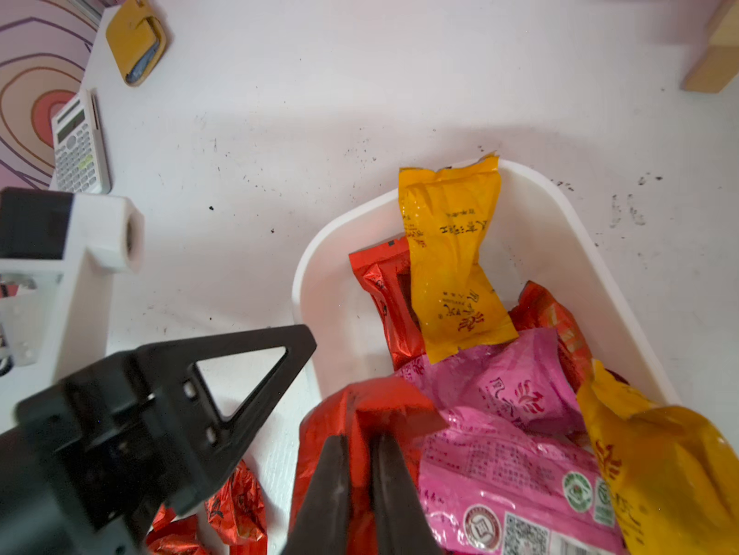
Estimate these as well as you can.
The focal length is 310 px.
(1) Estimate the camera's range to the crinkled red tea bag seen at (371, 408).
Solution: 8.7 centimeters
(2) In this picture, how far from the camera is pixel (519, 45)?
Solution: 26.0 centimeters
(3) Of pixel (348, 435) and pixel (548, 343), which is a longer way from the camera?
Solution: pixel (548, 343)
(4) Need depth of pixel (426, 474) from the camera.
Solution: 15.4 centimeters
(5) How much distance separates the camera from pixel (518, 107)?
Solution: 25.1 centimeters
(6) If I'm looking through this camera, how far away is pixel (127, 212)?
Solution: 15.1 centimeters
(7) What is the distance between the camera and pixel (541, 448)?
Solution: 14.9 centimeters
